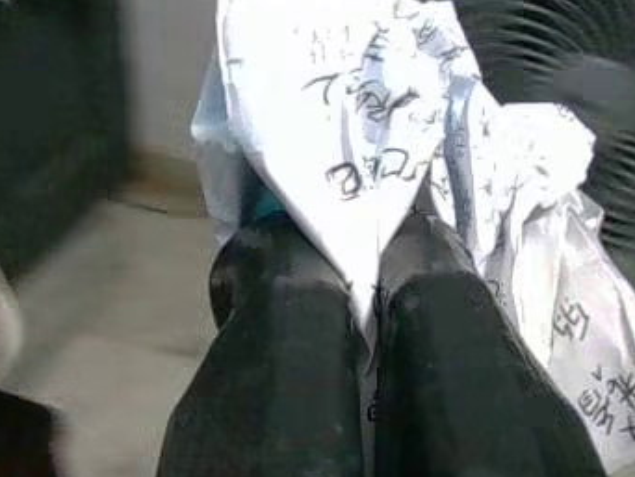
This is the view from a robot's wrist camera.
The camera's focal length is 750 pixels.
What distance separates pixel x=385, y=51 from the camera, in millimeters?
95 mm

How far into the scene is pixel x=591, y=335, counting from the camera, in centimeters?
12 cm

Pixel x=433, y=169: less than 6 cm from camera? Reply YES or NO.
NO

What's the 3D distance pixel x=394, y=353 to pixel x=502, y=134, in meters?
0.06 m

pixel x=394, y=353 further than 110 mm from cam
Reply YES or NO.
NO

